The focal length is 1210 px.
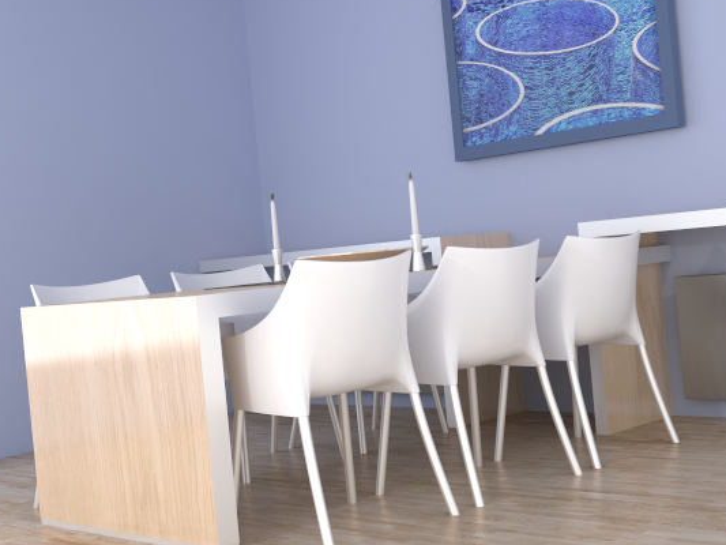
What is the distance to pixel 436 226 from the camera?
593 cm

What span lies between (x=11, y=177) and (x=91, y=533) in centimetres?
257

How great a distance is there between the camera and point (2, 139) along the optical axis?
5.94m

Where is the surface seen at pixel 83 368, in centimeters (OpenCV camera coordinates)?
(-86, 30, 384)

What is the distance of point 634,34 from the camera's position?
4904 mm

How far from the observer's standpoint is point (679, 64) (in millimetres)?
4804

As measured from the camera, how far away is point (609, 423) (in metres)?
4.68

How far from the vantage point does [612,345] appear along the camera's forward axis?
473cm

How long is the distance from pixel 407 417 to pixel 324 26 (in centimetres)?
214

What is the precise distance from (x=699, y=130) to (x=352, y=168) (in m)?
2.12

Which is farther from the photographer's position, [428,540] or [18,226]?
[18,226]

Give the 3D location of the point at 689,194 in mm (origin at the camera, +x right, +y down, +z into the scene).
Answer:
(1337, -321, 4844)

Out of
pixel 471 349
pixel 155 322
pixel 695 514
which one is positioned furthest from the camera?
pixel 471 349

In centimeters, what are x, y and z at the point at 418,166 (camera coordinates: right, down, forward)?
(28, -52, 599)

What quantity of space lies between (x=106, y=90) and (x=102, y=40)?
0.26 metres

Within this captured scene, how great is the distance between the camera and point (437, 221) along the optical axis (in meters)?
5.92

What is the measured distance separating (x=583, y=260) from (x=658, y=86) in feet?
3.64

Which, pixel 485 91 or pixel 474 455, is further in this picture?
pixel 485 91

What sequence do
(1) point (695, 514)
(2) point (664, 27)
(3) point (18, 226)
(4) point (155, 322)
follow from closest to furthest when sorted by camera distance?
(1) point (695, 514) → (4) point (155, 322) → (2) point (664, 27) → (3) point (18, 226)

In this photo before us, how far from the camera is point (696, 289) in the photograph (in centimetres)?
476

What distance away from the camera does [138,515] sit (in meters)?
3.68

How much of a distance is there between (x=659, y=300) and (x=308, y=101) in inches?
96.8

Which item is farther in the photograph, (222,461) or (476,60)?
(476,60)
